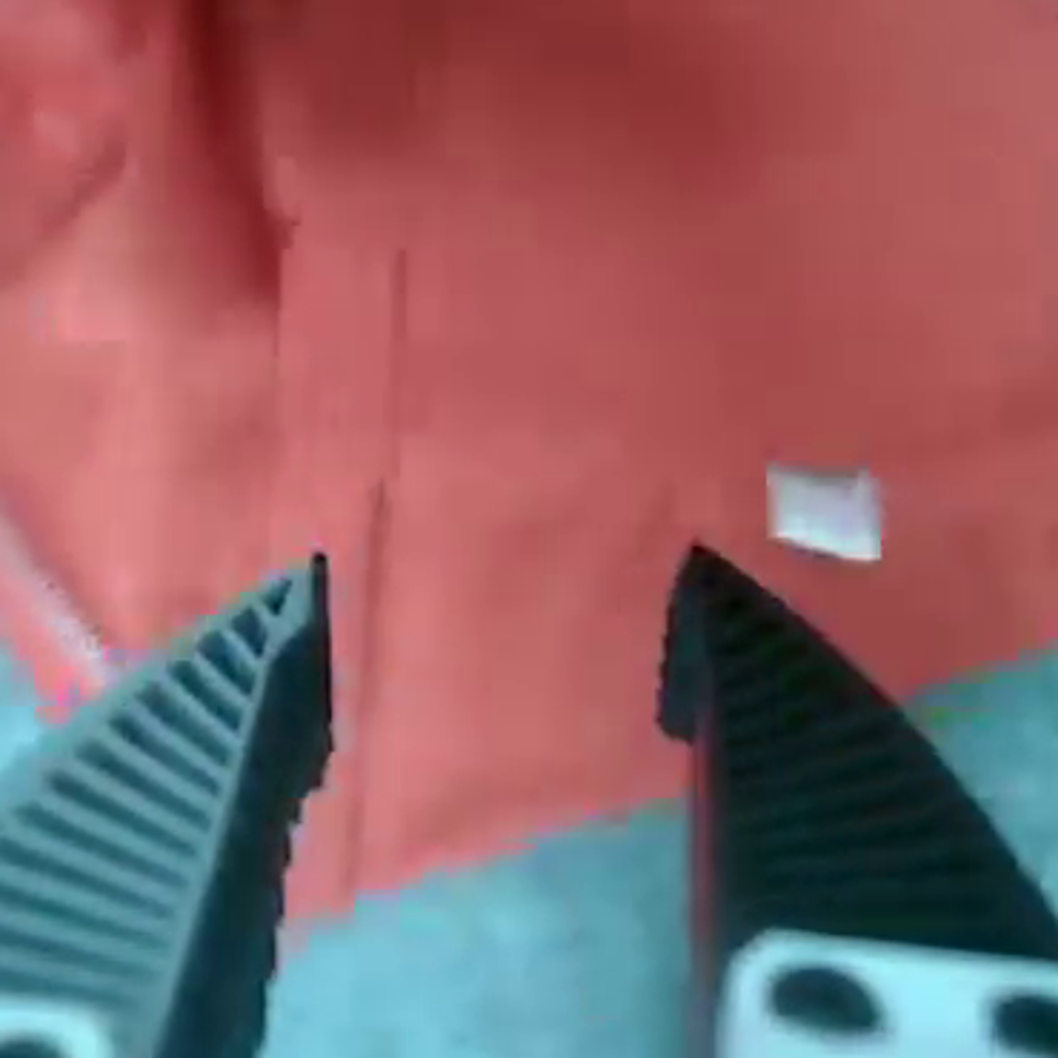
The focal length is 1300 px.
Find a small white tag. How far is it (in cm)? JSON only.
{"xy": [824, 513], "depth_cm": 18.9}
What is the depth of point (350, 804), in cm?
20.6
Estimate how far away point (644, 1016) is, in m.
0.22
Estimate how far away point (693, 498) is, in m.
0.19
